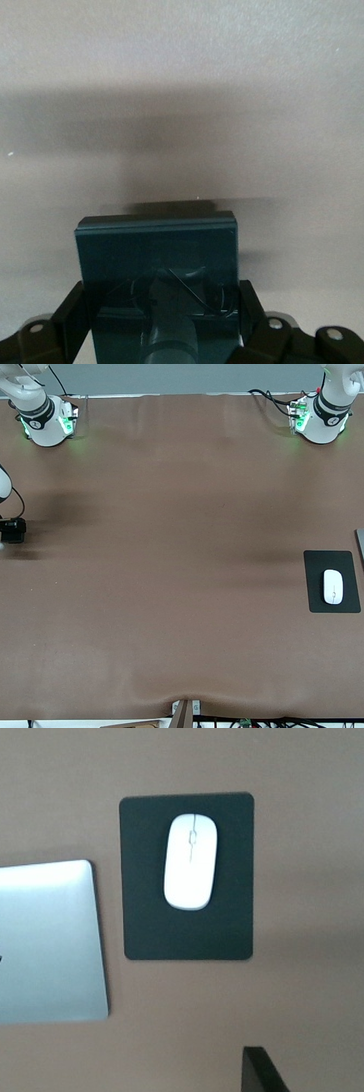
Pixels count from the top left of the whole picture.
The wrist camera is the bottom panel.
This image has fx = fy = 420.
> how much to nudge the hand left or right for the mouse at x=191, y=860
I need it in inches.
3 in to the right
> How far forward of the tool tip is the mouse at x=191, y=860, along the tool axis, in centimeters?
about 36 cm
